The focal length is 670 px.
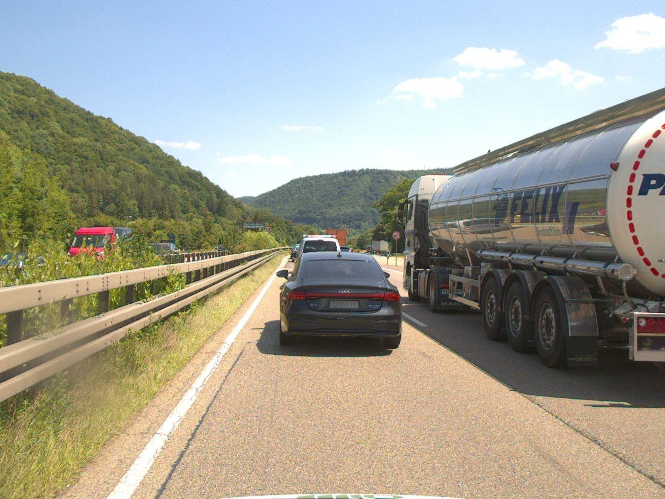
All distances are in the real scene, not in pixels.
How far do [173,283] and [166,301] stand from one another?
1.35 meters

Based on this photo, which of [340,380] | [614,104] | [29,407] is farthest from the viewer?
[614,104]

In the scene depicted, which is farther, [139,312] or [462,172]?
[462,172]

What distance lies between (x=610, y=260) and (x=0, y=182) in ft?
194

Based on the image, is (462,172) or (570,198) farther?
(462,172)

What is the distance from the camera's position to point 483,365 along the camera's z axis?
29.3 feet

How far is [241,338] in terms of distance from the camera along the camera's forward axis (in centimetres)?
1101

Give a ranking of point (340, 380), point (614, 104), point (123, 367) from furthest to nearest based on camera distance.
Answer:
point (614, 104), point (340, 380), point (123, 367)

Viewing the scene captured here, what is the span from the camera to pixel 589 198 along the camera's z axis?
8.21 meters

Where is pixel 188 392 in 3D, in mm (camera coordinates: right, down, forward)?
(-1506, 1429, 7006)

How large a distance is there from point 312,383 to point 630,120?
4967mm

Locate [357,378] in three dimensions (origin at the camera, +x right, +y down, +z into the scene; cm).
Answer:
(29, 142, 781)

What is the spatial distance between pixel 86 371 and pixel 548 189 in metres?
6.56

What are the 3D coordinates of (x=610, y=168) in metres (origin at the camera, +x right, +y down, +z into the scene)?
(3.20, -0.89, 7.81)

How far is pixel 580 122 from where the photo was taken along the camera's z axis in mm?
9937

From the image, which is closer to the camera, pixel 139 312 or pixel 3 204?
pixel 139 312

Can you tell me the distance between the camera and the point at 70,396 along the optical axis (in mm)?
5201

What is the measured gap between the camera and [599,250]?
27.4 feet

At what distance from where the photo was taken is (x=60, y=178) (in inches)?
2754

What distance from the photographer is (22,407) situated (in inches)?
195

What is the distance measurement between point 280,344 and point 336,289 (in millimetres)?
1661

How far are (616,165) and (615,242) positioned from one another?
2.73 feet

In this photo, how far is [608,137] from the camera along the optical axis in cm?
849
